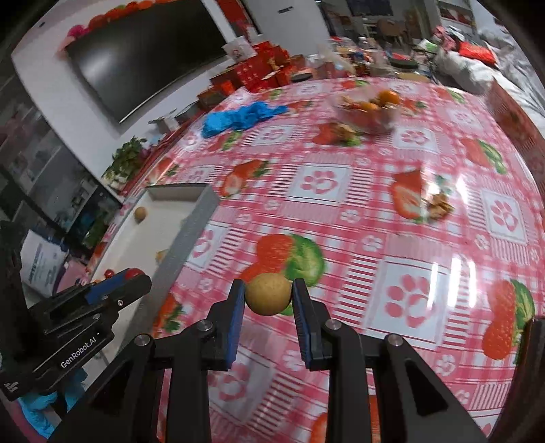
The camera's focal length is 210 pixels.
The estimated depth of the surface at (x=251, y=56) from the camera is 1.711 m.
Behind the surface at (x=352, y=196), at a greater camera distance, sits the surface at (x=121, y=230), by 0.127 m.
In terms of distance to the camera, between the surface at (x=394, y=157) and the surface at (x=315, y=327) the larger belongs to the surface at (x=394, y=157).
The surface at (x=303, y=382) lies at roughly 0.136 m from the camera.
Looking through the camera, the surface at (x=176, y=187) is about 0.335 m away.
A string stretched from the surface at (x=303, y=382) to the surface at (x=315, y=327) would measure 0.105 m.
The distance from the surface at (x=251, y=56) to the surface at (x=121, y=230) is 2.390 m.
